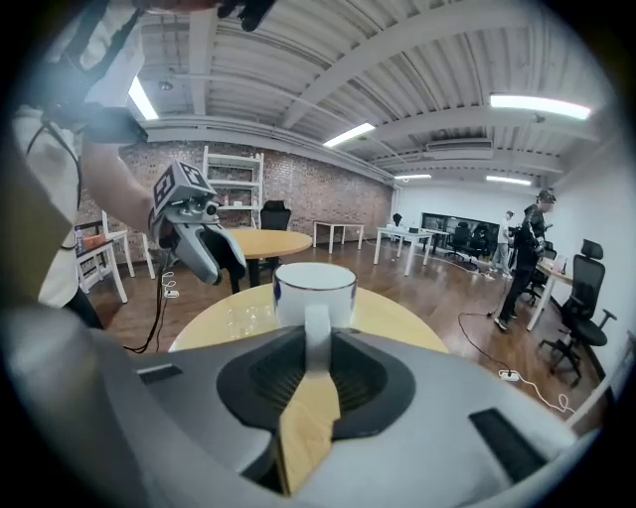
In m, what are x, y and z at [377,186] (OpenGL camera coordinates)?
(2.121, 2.383, -5.086)

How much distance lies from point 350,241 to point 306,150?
3023 mm

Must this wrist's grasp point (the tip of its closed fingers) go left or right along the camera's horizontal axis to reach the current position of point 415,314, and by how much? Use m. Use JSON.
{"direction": "right", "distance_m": 1.034}

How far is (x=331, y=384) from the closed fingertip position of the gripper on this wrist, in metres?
0.184

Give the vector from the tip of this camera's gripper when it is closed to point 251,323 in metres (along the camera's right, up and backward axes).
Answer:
(-0.149, -0.116, -0.204)

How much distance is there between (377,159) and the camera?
4.116 meters

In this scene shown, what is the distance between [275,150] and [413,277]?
378.1 centimetres

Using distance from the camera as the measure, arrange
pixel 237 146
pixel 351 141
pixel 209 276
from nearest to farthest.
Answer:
pixel 209 276
pixel 237 146
pixel 351 141

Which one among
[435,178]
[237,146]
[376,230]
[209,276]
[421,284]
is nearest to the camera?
[209,276]

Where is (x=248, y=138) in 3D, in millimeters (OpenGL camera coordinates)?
(-1443, 2308, -2496)

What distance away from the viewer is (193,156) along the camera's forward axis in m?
2.052

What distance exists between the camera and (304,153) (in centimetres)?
325.5

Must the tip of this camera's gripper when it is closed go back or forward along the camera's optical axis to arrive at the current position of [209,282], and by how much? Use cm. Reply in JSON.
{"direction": "forward", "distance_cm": 4.8}

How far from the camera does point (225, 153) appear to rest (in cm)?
237.3

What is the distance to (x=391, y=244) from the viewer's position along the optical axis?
5035mm

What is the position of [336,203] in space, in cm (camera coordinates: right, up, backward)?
(49.0, 135.4, -421.7)

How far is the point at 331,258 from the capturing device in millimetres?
3128

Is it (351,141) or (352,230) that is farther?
(352,230)

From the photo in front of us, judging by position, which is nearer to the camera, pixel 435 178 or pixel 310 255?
pixel 310 255

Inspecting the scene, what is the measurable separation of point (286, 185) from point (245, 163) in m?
1.094

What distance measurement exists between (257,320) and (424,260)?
3.678 metres

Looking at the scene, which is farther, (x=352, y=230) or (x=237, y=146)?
(x=352, y=230)

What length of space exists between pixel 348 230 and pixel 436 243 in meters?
2.986

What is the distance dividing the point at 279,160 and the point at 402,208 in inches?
188.59

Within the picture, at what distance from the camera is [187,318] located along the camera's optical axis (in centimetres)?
105.4

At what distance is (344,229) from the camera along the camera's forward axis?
4539 mm

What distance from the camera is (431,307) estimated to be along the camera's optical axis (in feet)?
4.826
